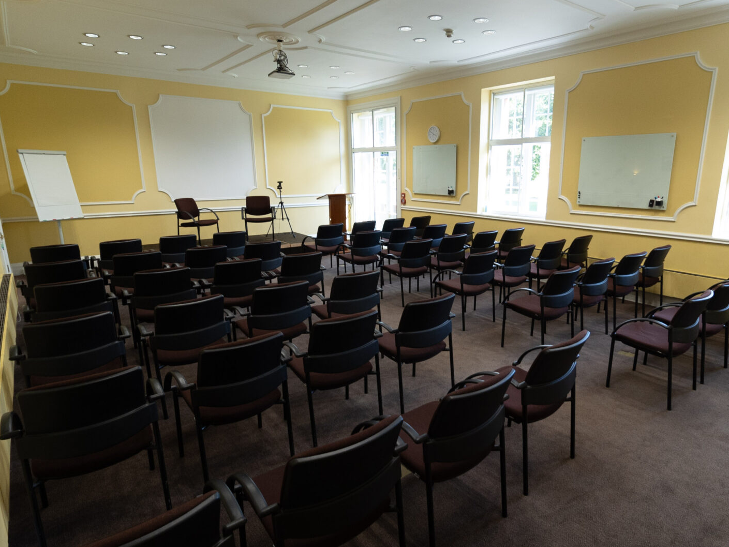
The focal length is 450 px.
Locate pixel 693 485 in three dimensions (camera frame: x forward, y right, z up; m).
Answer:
(2.34, 1.86, -1.20)

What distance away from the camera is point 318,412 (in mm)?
3345

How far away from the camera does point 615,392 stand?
3.40 metres

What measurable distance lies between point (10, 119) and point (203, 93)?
315 cm

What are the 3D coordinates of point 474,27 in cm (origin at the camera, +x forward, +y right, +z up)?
(588, 144, 316)

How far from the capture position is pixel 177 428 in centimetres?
284

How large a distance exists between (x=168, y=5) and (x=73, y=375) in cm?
448

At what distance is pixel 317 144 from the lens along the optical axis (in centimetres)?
1118

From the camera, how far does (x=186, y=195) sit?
386 inches

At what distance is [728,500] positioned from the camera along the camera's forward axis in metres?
2.22

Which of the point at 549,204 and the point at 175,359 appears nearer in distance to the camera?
the point at 175,359

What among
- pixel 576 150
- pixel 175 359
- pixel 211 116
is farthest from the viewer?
pixel 211 116

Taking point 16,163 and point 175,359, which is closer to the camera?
point 175,359

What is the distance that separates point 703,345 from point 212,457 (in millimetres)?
3729

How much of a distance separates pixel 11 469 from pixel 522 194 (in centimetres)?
731

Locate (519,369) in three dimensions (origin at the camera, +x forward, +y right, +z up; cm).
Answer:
(272, 97, -60)

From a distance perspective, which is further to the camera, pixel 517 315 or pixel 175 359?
pixel 517 315

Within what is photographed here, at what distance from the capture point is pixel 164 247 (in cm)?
577

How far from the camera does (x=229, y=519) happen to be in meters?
1.56

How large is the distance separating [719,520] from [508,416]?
3.83 ft

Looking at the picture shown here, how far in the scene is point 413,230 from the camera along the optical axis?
6638mm

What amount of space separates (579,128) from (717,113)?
5.87 feet

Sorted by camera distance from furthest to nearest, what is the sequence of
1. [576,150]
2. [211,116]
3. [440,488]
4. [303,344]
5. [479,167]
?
[211,116]
[479,167]
[576,150]
[303,344]
[440,488]
